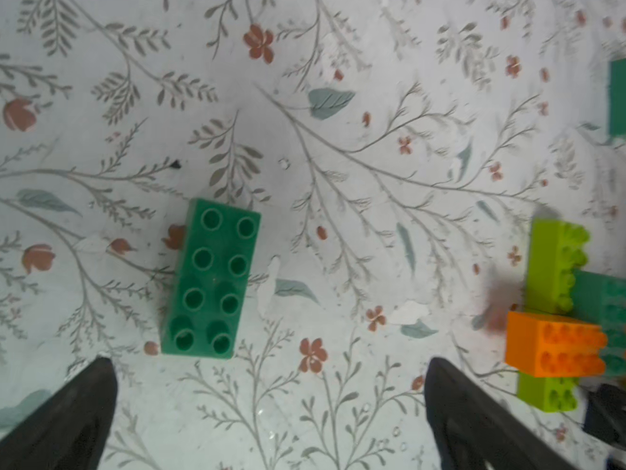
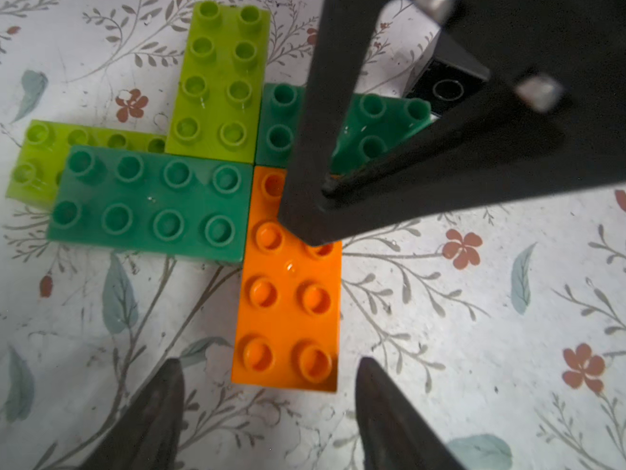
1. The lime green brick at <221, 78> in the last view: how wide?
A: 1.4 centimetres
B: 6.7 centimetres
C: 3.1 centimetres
C
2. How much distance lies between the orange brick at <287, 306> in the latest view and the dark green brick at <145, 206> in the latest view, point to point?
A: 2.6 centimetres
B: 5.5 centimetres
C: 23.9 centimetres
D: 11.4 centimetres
B
